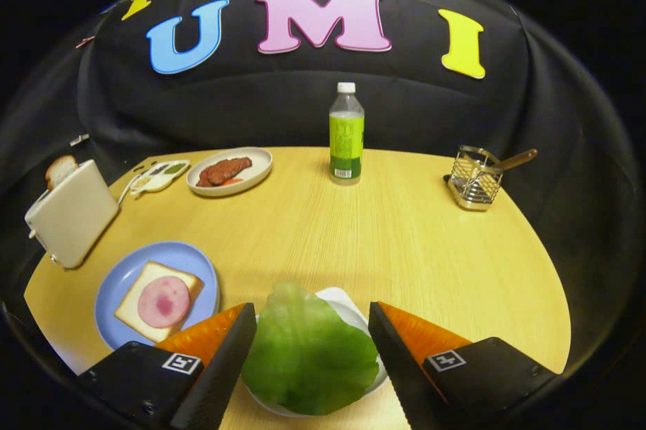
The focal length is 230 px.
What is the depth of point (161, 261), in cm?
26.7
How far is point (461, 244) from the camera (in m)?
0.297
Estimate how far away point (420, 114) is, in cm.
53.4
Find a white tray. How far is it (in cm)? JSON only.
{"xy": [351, 307], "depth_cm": 21.7}
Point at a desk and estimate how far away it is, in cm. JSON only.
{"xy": [392, 239], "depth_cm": 31.4}
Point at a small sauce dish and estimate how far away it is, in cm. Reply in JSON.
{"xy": [159, 174], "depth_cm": 49.9}
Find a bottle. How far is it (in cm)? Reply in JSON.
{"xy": [346, 135], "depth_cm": 35.5}
